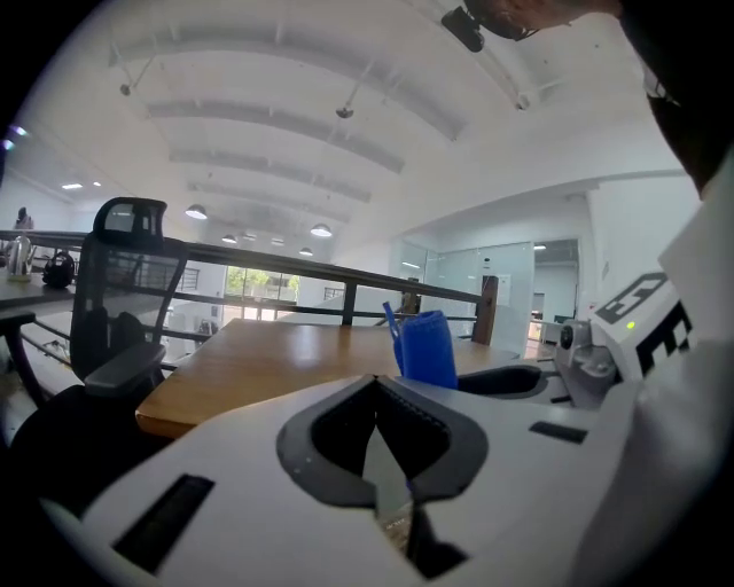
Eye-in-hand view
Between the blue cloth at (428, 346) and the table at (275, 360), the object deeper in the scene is the table.
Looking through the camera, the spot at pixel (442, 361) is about 0.12 m away.
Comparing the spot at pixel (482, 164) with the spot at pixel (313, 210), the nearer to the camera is the spot at pixel (482, 164).
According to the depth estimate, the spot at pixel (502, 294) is 3.06 m from the camera.
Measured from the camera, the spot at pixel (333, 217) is 5.18 m away.
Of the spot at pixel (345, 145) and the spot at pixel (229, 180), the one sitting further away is the spot at pixel (229, 180).
